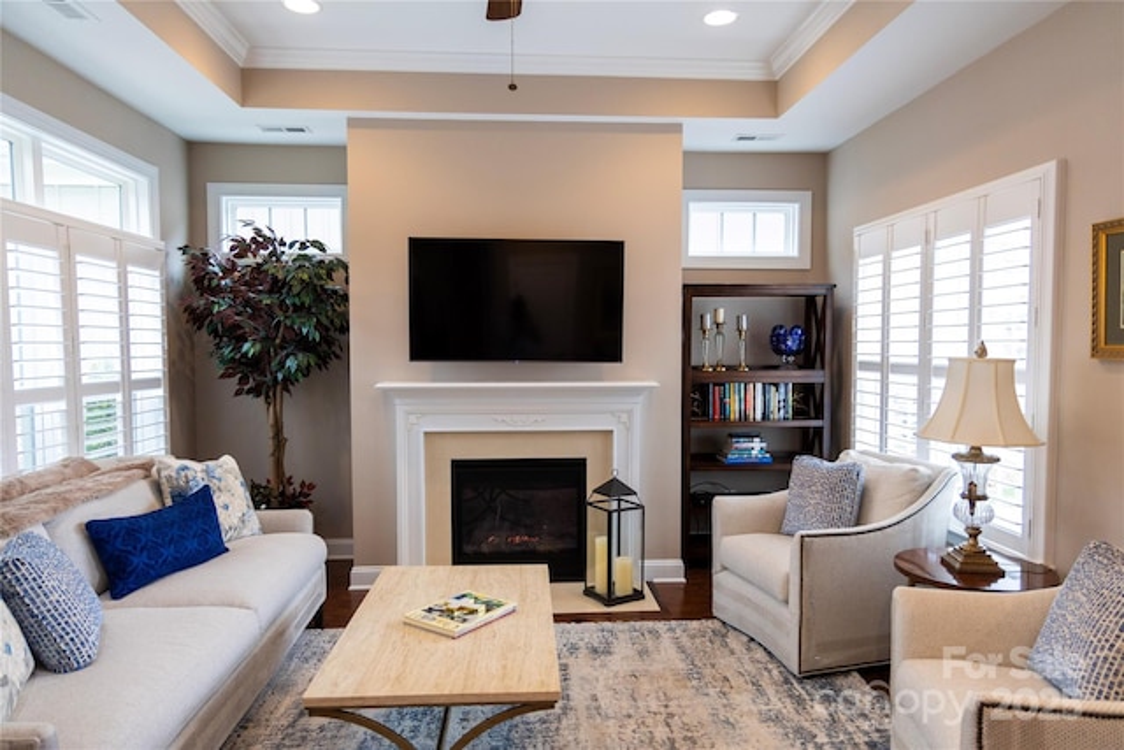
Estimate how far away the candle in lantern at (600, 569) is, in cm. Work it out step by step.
Endpoints: (600, 535), (600, 594)
True size ≈ 34.2 cm
Apparent size = 594 − 535 = 59 px
Focal length ≈ 660 px
Depth = focal length × true size ÷ apparent size = 660 × 34.2 ÷ 59 = 382.6 cm
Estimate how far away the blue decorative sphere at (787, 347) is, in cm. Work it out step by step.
Endpoints: (786, 325), (786, 364)
True size ≈ 25.9 cm
Apparent size = 364 − 325 = 39 px
Depth = focal length × true size ÷ apparent size = 660 × 25.9 ÷ 39 = 438.3 cm
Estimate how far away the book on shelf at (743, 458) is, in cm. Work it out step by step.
Endpoints: (720, 459), (772, 458)
True size ≈ 33.9 cm
Apparent size = √((772 − 720)² + (459 − 458)²) = 52 px
Depth = focal length × true size ÷ apparent size = 660 × 33.9 ÷ 52 = 430.3 cm
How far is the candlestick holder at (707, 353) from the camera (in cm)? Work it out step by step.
Endpoints: (708, 329), (708, 371)
True size ≈ 29.0 cm
Apparent size = 371 − 329 = 42 px
Depth = focal length × true size ÷ apparent size = 660 × 29.0 ÷ 42 = 455.7 cm
